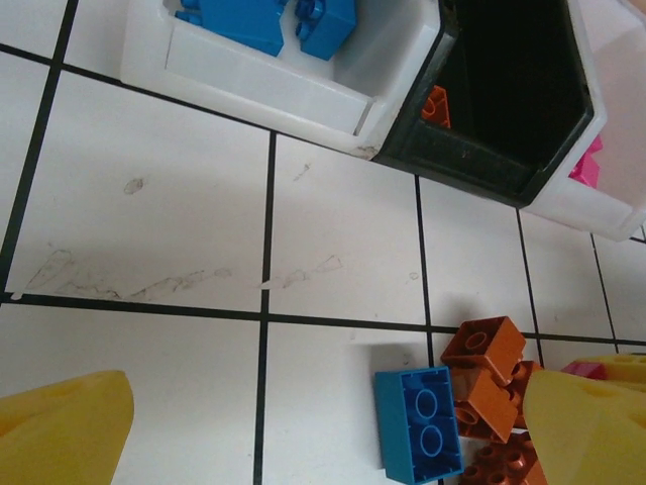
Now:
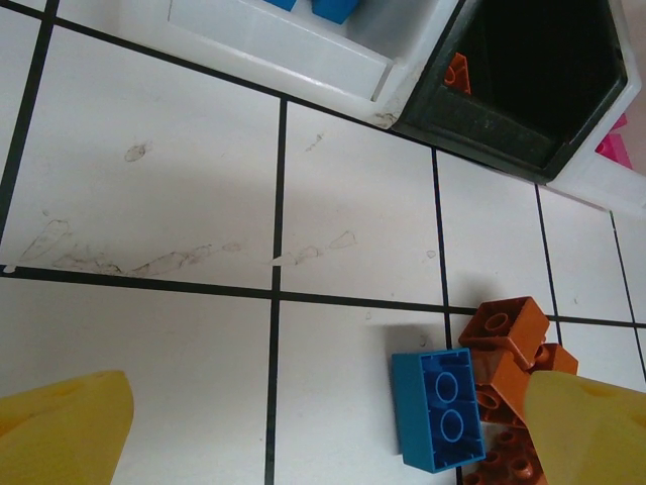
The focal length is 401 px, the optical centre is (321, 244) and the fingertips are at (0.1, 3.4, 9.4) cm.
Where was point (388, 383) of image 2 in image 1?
[372, 400]
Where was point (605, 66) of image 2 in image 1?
[574, 99]
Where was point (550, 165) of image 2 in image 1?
[526, 190]
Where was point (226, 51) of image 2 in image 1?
[219, 93]
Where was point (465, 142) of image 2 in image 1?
[444, 171]
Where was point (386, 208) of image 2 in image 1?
[370, 234]
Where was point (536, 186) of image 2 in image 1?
[517, 210]
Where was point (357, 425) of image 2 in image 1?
[342, 441]
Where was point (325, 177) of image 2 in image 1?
[312, 205]
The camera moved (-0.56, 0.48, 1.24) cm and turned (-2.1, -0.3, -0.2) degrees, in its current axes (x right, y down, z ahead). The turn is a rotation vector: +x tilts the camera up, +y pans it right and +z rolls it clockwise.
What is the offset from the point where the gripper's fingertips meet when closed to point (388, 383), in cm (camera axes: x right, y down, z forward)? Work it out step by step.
Match in image 1: (372, 400)
Lens distortion: small
Without the rotation = (372, 400) rotated by (2.1, 0.3, 0.2) degrees = (373, 384)
Parallax in x = 373 − 388 = -15 px
Pixels from centre = 373 − 321 = 52 px
Depth = (focal length × move right − pixels from centre × move ahead) / parallax = (401 × (-0.56) − 52 × 1.24) / (-15) = (-224.56 − 64.48) / (-15) = -289.04 / (-15) = 19.3 cm
Right of the camera = (x − centre x) × depth / focal length = (388 − 321) × 19.3 / 401 = 3.2 cm
Down from the camera = (y − centre y) × depth / focal length = (383 − 244) × 19.3 / 401 = 6.7 cm
Offset = (right, down, depth) − fingertips = (3.2, 6.7, 19.3) − (0.1, 3.4, 9.4) = (3.1, 3.3, 9.9) cm
Is that point where the fingertips would close? no
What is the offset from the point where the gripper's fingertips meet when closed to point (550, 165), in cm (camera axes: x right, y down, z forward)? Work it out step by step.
Match in image 1: (526, 190)
Lens distortion: small
Without the rotation = (526, 190) rotated by (2.1, 0.3, 0.2) degrees = (530, 176)
Parallax in x = 530 − 550 = -20 px
Pixels from centre = 530 − 321 = 209 px
Depth = (focal length × move right − pixels from centre × move ahead) / parallax = (401 × (-0.56) − 209 × 1.24) / (-20) = (-224.56 − 259.16) / (-20) = -483.72 / (-20) = 24.2 cm
Right of the camera ≈ 14.0 cm
Down from the camera ≈ -4.9 cm
Offset = (right, down, depth) − fingertips = (14.0, -4.9, 24.2) − (0.1, 3.4, 9.4) = (13.9, -8.3, 14.8) cm
Is that point where the fingertips would close? no
